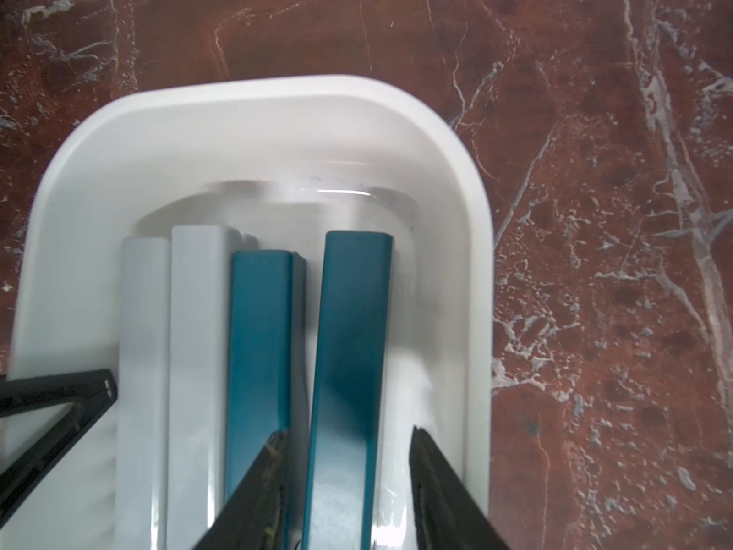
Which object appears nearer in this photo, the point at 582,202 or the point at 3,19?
the point at 582,202

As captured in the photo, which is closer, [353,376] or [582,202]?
[353,376]

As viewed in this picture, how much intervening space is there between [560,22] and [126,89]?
25.0cm

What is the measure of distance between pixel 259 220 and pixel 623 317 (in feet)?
0.62

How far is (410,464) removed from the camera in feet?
0.32

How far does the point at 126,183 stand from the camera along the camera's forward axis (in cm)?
13.2

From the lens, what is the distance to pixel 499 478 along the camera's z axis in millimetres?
156

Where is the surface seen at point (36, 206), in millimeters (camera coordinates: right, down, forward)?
(-127, -25, 111)

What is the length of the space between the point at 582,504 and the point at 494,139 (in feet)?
0.56

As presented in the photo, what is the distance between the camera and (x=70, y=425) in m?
0.12

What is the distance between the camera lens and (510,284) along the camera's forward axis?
160 mm

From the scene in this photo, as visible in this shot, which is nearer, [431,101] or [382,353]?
[382,353]

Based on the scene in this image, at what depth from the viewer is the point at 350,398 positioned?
12.1 centimetres

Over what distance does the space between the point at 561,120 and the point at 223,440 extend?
0.21 m

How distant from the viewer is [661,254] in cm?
15.6

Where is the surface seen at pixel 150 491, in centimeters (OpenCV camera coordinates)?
(-9.3, 8.7, 12.8)

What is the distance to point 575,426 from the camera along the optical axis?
155 millimetres

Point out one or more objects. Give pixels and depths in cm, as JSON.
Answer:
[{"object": "outer teal bar", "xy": [354, 333], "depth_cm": 12.2}]
